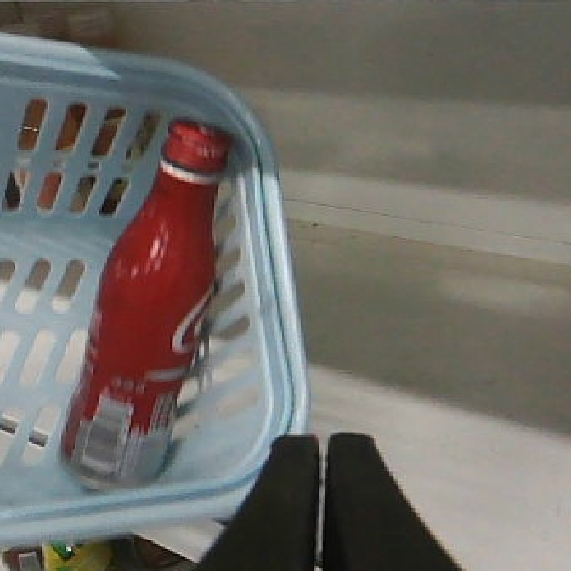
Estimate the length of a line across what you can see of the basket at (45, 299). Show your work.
Real size ≈ 18.9 cm
Endpoints: (45, 41), (45, 542)
Size in the image = 542 − 41 = 501 px
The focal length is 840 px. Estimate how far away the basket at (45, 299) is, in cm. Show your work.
Depth = focal length × real size ÷ size in the image = 840 × 18.9 ÷ 501 = 31.7 cm
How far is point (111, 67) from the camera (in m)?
0.34
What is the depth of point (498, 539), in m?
0.42
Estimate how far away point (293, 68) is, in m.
0.74
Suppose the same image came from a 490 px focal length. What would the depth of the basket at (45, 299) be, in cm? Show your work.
Depth = focal length × real size ÷ size in the image = 490 × 18.9 ÷ 501 = 18.5 cm
